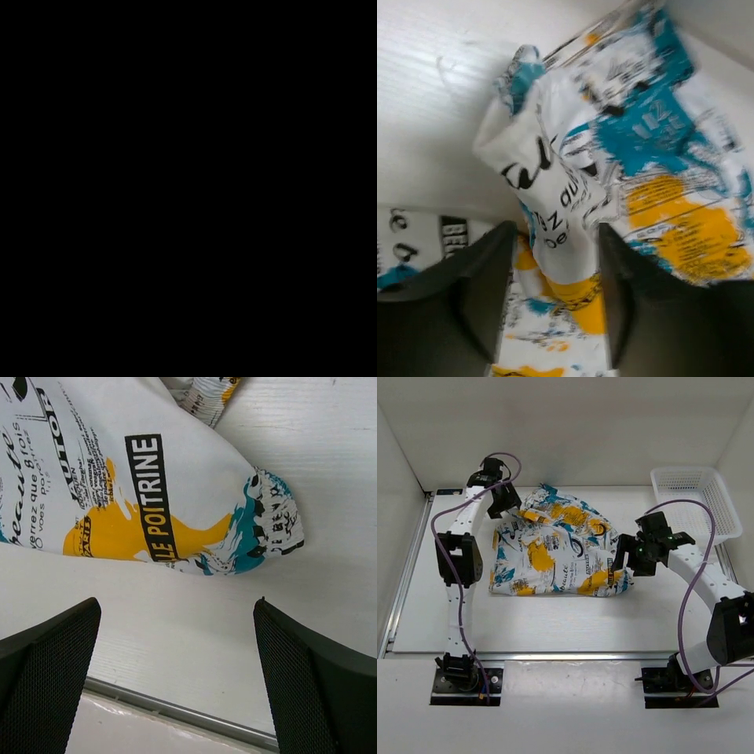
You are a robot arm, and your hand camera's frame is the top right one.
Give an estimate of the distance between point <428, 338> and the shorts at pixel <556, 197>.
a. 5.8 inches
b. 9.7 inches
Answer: a. 5.8 inches
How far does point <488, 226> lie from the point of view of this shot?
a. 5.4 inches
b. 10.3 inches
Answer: b. 10.3 inches
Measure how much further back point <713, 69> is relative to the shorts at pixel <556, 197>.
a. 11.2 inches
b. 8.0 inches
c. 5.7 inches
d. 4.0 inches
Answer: d. 4.0 inches
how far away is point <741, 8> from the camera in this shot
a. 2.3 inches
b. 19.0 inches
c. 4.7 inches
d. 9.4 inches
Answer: d. 9.4 inches
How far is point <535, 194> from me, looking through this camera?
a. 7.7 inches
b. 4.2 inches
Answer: a. 7.7 inches
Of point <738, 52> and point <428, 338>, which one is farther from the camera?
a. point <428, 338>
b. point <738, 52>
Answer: b. point <738, 52>
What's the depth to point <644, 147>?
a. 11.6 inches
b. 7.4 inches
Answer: a. 11.6 inches
